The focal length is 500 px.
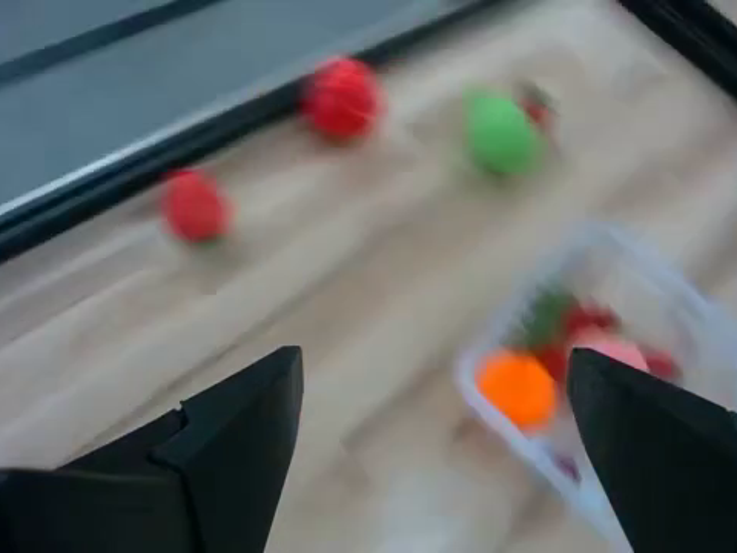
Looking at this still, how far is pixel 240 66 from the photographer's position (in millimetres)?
1521

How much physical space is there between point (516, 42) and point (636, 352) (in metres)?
0.342

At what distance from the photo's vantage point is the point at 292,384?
9.5 centimetres

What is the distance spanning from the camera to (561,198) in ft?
1.405

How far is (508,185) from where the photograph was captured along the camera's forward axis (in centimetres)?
42.6

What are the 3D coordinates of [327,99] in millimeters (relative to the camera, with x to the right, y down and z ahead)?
(-30, -134, 379)

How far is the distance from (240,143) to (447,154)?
0.173 m

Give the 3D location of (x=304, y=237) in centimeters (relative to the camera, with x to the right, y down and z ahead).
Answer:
(-4.7, -2.9, 37.7)

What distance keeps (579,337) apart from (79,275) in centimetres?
34.9

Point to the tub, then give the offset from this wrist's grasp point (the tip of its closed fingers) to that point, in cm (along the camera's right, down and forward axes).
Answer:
(707, 357), offset (25.6, 4.5, 27.4)

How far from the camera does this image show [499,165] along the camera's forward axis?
1.349ft

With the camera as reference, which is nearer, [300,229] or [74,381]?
[74,381]

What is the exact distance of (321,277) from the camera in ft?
1.201

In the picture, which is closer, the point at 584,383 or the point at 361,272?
the point at 584,383

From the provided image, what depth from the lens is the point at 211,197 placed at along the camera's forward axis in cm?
34.4

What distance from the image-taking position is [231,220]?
0.375m

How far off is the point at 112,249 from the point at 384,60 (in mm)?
281

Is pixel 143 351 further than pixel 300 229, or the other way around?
pixel 300 229
